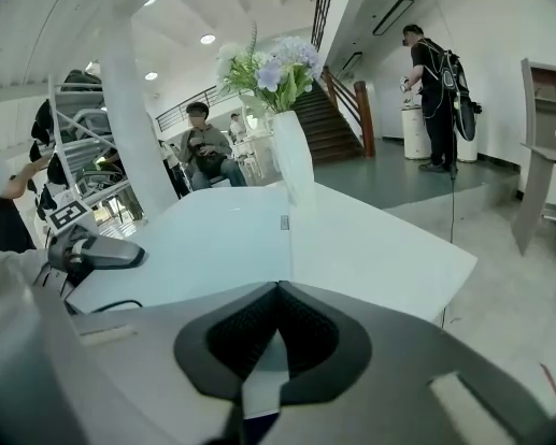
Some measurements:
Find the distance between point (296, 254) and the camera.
Around 0.247 m.
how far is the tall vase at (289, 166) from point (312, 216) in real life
~0.122 m
